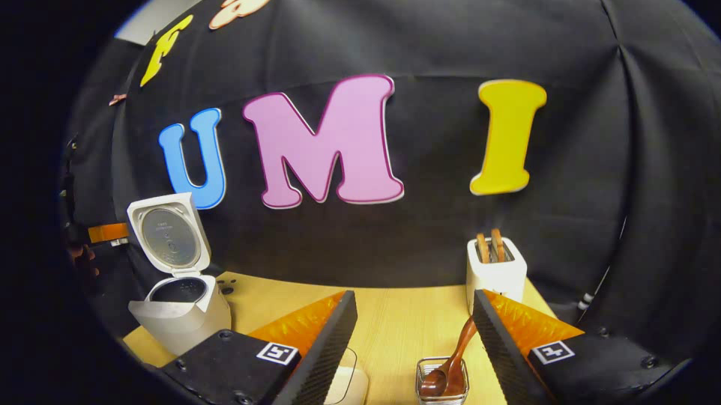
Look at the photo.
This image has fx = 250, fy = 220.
[request] At what distance from the camera does the spot at pixel 212,221 appear (mm)?
[reply] The spot at pixel 212,221 lies at roughly 670 millimetres from the camera.
[request] In terms of distance from the camera, by what margin does the light wooden desk at pixel 393,319 exceed the white toaster at pixel 495,272 (mm)?
[reply] Seen from the camera, the light wooden desk at pixel 393,319 lies further off than the white toaster at pixel 495,272 by about 135 millimetres.
[request] I want to know how far the spot at pixel 551,189 is from the camera. In mm, please.
[reply] In camera coordinates, the spot at pixel 551,189 has a depth of 449 millimetres.
[request] The spot at pixel 339,267 vs the spot at pixel 595,149, which is nearer the lens?
[reply] Comparing the spot at pixel 339,267 and the spot at pixel 595,149, the smaller distance from the camera belongs to the spot at pixel 595,149.
